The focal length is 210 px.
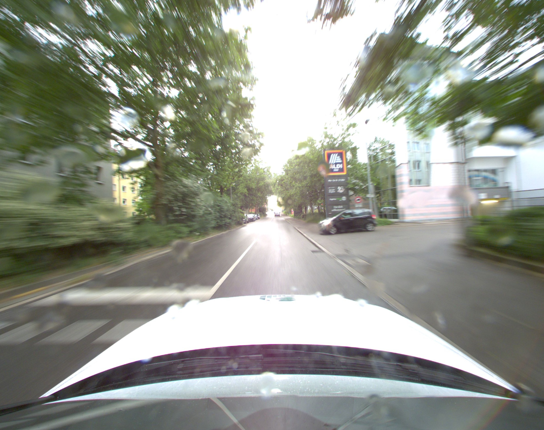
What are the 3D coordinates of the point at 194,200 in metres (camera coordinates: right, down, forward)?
(-5.60, -1.05, 15.50)

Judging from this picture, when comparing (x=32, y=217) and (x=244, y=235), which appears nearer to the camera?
(x=32, y=217)

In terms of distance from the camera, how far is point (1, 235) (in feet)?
14.2

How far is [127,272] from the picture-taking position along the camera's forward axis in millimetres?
6015

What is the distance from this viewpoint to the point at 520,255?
4.87 meters

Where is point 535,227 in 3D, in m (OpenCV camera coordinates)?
(5.70, 0.27, 4.60)

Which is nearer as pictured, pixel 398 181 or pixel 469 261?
pixel 469 261

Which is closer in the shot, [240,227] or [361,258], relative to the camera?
[361,258]

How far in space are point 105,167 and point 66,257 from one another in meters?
19.2

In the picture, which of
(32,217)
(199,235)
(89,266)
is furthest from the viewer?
(199,235)

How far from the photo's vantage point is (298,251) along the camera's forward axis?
8561mm

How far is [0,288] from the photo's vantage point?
4.15 m

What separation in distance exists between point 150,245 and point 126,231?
109 centimetres

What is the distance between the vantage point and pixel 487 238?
559 centimetres

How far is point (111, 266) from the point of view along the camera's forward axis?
648 cm

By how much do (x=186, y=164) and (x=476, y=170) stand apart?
32.1 metres

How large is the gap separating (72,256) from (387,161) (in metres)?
25.9

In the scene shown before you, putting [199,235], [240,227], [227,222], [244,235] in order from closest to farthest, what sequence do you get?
1. [199,235]
2. [244,235]
3. [227,222]
4. [240,227]

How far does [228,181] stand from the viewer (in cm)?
2660

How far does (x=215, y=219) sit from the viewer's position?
60.4 feet

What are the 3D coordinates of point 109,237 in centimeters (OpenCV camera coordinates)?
(-520, 70, 692)

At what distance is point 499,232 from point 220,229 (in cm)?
1748

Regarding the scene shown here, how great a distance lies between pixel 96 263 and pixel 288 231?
13.5 metres
